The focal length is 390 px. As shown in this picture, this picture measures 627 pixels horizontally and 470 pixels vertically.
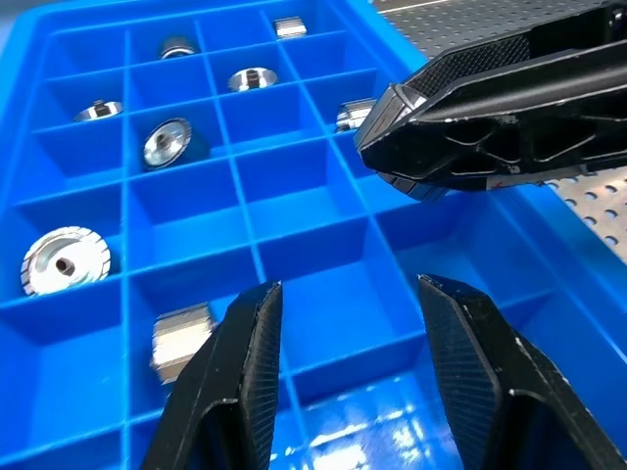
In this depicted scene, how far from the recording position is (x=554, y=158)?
0.307 ft

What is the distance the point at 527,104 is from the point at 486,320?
5.0 cm

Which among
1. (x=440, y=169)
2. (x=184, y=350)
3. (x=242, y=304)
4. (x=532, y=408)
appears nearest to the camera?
(x=532, y=408)

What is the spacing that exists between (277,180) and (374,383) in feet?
0.37

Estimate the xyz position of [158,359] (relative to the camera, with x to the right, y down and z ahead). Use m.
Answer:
(-0.057, 0.045, 0.140)

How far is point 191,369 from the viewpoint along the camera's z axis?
6.8cm

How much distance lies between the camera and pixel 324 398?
15.0cm

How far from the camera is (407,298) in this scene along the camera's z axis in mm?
144

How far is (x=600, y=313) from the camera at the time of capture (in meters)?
0.12

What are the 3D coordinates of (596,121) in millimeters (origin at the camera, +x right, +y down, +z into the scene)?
(62, -26, 84)

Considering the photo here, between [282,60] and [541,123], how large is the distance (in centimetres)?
19.9

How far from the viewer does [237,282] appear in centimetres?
17.0

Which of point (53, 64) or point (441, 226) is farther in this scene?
point (53, 64)

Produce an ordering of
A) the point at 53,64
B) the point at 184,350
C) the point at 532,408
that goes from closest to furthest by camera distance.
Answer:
the point at 532,408
the point at 184,350
the point at 53,64

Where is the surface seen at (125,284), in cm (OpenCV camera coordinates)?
(-7.2, 1.8, 14.6)

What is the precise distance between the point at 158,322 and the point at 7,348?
54 mm

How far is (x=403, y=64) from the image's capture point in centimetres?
20.6

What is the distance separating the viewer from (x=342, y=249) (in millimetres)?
176

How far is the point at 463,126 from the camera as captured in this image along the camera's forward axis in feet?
0.30

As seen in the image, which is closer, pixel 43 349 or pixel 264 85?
pixel 43 349

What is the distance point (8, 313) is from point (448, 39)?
373 mm

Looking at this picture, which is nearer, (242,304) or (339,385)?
(242,304)

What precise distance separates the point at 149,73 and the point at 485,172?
0.22 metres
